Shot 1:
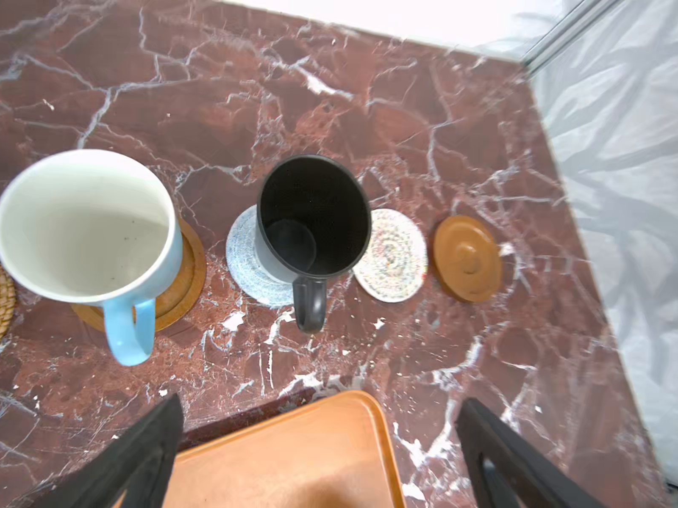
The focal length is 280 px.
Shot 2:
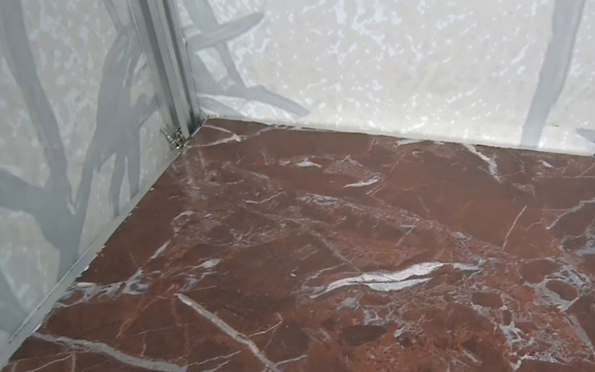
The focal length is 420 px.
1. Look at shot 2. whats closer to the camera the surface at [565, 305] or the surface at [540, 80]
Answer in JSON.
{"value": "surface at [565, 305]"}
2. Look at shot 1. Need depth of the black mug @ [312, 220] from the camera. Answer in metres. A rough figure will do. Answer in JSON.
{"value_m": 0.29}
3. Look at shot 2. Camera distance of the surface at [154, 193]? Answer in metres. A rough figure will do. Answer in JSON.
{"value_m": 0.38}
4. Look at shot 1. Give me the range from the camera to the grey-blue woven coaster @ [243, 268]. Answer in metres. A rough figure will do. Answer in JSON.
{"value_m": 0.28}
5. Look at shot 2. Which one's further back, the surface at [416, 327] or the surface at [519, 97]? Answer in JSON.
{"value": "surface at [519, 97]"}
